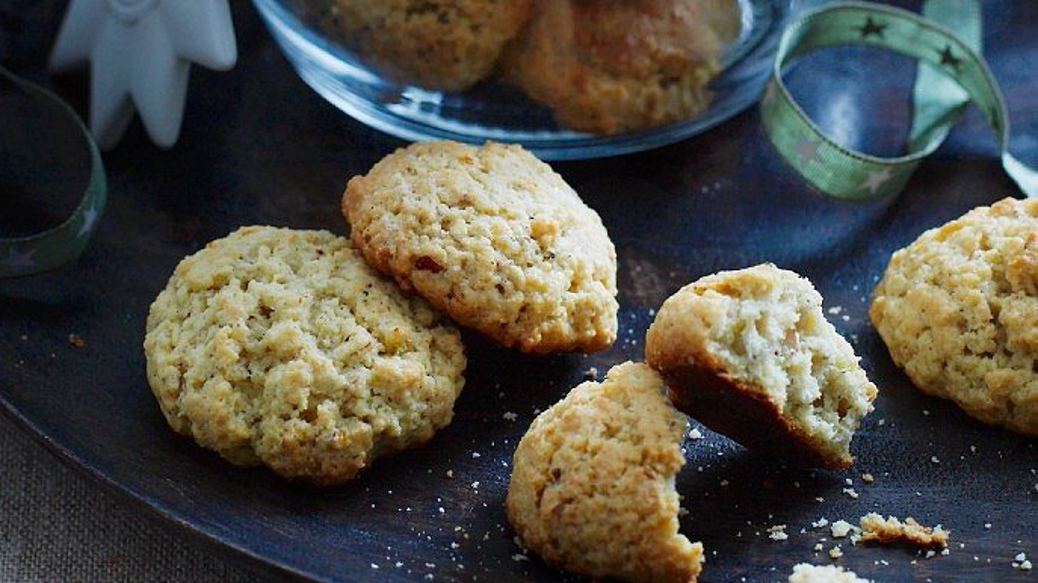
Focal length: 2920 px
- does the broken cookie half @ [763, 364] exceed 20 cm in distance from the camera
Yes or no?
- Yes.
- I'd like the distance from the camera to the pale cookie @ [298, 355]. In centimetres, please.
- 43.4 cm.
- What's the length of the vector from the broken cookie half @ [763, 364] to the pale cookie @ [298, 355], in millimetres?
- 69 mm.
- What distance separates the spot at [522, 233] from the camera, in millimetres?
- 445 mm.
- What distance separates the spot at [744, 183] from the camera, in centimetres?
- 48.8 cm.
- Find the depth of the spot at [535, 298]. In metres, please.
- 0.441 m.
